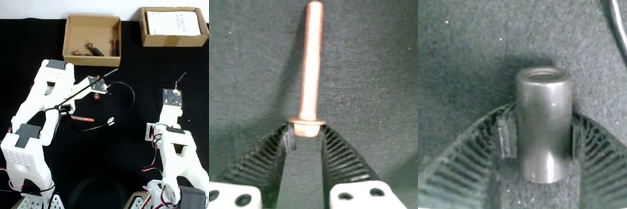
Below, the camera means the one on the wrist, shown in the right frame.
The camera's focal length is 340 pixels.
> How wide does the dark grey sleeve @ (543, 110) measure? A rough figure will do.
2 centimeters
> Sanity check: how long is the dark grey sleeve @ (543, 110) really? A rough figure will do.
4 centimeters
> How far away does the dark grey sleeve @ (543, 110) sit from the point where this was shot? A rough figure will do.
11 centimeters
